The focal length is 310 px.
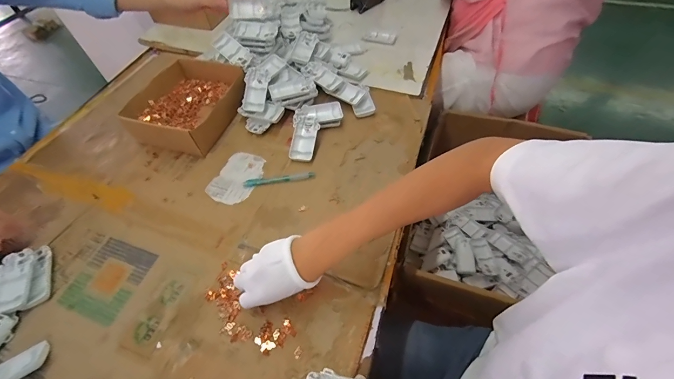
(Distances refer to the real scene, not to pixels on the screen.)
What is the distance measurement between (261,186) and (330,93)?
261 mm

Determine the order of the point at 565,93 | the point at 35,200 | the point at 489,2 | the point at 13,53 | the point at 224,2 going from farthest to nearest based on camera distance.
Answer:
the point at 13,53
the point at 565,93
the point at 489,2
the point at 224,2
the point at 35,200

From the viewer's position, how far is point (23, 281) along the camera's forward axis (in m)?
0.463

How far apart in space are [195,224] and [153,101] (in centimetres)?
31.2

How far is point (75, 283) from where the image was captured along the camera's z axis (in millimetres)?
473

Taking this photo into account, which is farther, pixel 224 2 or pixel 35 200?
pixel 224 2

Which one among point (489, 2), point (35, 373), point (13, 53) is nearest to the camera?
point (35, 373)

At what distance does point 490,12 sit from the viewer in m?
0.751

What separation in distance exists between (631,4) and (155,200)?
2.561 metres

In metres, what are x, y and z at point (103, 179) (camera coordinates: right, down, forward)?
(-0.439, -0.019, 0.590)

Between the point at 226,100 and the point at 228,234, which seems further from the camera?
the point at 226,100

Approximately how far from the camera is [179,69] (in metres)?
0.698

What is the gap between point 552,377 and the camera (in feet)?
0.901

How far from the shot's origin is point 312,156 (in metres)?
0.591

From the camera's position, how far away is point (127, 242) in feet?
1.662

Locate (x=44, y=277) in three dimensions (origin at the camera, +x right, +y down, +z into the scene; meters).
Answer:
(-0.443, 0.133, 0.473)

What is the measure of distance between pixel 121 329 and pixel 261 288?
224mm

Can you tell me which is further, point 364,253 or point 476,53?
point 476,53

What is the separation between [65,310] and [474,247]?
790 millimetres

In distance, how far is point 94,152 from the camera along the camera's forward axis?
0.638m

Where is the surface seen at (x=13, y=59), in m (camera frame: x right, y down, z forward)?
(-1.923, -0.772, 1.860)

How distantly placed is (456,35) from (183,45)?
2.426ft

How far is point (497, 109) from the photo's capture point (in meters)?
0.817
